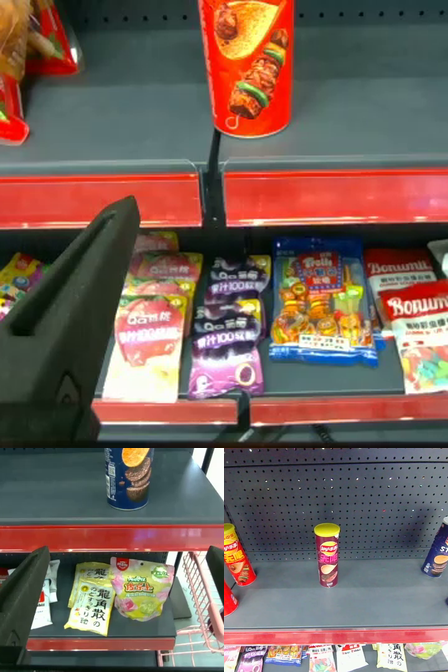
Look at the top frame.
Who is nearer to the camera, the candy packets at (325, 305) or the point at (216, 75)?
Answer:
the point at (216, 75)
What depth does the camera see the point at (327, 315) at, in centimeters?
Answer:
about 62.1 cm
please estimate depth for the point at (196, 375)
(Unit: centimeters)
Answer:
about 59.9 cm
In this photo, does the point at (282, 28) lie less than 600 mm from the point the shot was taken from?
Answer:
yes
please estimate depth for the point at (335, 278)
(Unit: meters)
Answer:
about 0.663 m
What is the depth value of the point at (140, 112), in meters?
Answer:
about 0.370 m
